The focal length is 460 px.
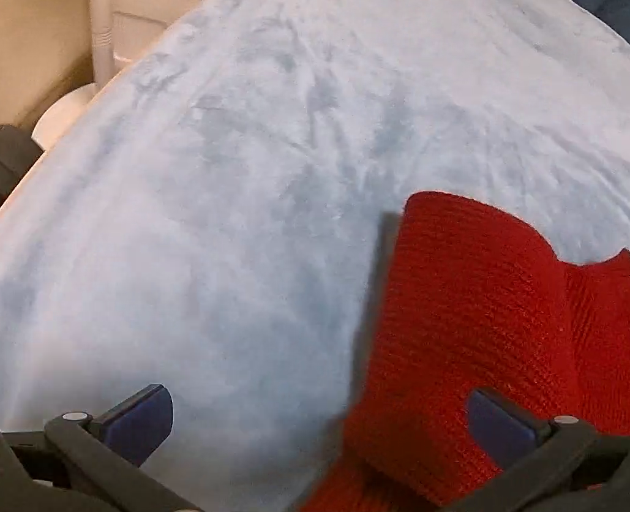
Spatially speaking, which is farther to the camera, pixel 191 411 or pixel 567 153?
pixel 567 153

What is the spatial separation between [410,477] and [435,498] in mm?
16

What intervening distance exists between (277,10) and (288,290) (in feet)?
1.083

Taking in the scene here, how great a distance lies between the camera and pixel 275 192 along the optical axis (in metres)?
0.310

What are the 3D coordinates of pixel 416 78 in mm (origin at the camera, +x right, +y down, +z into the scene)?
(105, -188, 445)

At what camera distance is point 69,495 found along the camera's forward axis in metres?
0.059

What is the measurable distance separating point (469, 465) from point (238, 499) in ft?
0.380

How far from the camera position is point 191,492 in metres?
0.201

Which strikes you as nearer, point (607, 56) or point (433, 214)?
point (433, 214)

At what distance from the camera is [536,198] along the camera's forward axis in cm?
40.3

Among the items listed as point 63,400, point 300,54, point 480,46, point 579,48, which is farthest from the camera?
point 579,48

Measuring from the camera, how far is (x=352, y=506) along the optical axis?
0.201m

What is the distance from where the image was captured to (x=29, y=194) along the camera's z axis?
0.266 metres

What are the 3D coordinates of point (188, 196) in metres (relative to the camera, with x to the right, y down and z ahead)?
(-0.083, -0.039, 0.290)

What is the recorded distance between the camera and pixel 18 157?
23.15 inches

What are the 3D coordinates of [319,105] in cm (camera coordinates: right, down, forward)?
(0.3, -12.7, 37.1)

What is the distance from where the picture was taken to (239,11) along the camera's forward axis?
0.418m

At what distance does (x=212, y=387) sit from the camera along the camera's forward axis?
0.232m

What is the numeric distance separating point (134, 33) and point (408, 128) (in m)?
0.726

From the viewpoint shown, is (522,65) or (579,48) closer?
(522,65)

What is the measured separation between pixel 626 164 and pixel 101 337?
2.123 ft

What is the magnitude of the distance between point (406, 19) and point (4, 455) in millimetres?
591

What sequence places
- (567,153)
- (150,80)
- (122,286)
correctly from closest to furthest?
1. (122,286)
2. (150,80)
3. (567,153)
